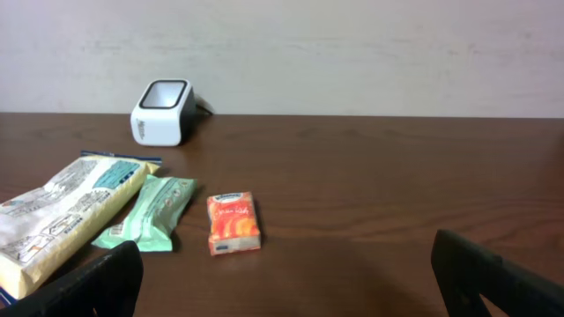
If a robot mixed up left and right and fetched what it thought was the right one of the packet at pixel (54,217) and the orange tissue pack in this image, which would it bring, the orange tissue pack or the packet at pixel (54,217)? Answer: the packet
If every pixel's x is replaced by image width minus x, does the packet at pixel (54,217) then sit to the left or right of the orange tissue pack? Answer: right
